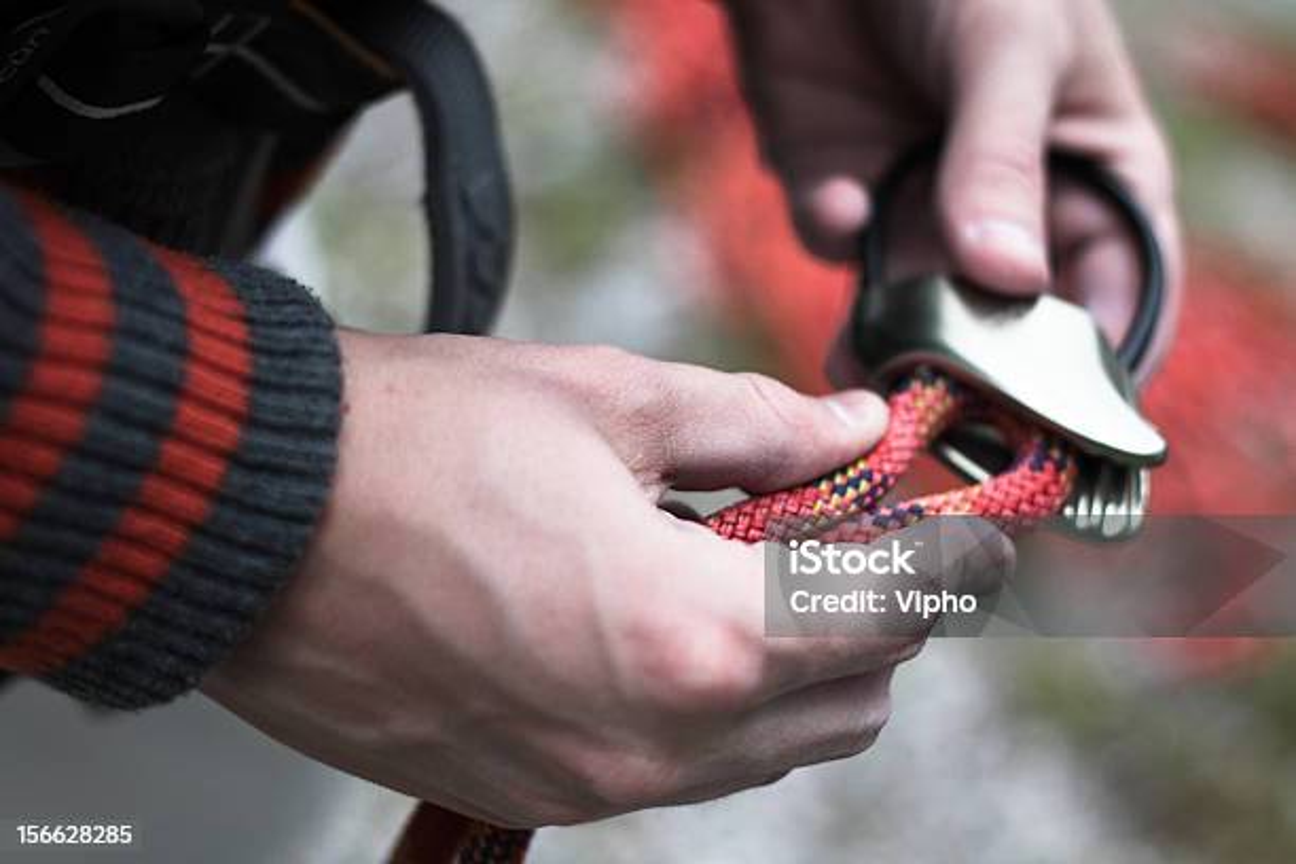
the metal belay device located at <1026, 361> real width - 0.056 metres.
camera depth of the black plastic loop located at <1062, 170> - 0.407 metres.
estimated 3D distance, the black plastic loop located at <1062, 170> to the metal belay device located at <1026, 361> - 0.072 metres.
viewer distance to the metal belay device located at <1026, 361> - 0.346 metres.
